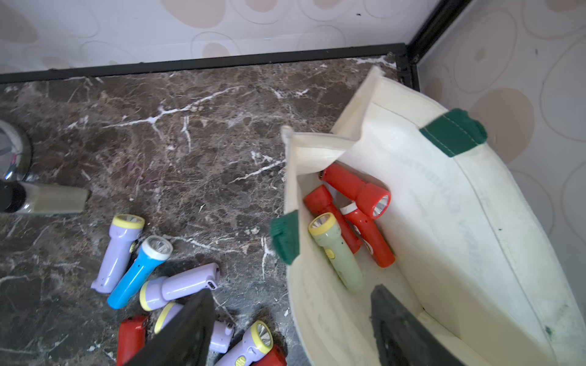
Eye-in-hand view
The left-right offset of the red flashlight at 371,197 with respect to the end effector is 11.4 centimeters right.
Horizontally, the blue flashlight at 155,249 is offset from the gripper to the left.
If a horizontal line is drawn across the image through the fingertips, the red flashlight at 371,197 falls above it.
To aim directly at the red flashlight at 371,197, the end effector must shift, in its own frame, down.
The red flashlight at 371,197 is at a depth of 29.9 centimeters.
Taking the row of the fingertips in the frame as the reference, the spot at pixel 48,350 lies below it.
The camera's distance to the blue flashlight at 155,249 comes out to 34.4 centimeters.
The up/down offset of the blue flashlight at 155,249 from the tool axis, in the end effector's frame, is 16.1 centimeters down.
